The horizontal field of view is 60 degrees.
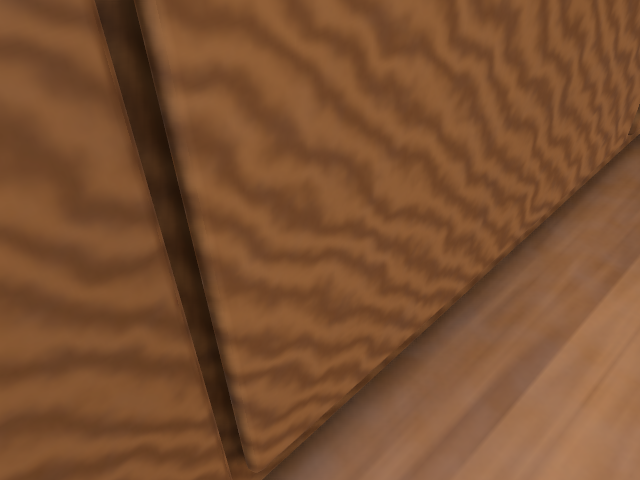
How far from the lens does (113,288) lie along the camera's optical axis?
0.231m

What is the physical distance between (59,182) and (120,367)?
0.330 feet

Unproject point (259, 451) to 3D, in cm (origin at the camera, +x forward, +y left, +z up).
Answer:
(39.3, 4.3, -15.0)

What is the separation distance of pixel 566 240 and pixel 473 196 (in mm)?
295

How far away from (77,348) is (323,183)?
0.146 metres

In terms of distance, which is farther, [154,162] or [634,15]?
[634,15]

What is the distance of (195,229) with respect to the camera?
0.256 metres

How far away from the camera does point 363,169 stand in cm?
32.3

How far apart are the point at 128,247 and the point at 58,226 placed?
0.032 metres

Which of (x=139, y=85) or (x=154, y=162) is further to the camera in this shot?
(x=154, y=162)

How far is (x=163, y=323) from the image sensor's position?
26.3 cm

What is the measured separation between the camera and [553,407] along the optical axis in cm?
51.5

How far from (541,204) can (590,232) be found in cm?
14.5

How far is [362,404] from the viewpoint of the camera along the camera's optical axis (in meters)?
0.523

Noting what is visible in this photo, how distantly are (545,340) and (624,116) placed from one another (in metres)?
0.304

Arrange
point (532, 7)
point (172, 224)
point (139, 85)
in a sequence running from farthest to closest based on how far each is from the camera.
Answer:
point (532, 7) → point (172, 224) → point (139, 85)

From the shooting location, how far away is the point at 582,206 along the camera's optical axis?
0.737 meters

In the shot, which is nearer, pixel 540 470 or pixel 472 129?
pixel 472 129

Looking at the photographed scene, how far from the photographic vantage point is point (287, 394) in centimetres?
38.4

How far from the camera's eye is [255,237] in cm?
28.2

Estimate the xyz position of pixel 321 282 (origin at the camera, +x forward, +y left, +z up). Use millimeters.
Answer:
(348, -1, -27)

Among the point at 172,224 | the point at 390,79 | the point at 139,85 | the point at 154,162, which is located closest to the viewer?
the point at 139,85

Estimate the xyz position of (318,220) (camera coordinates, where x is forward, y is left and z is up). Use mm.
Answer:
(315, 1, 11)
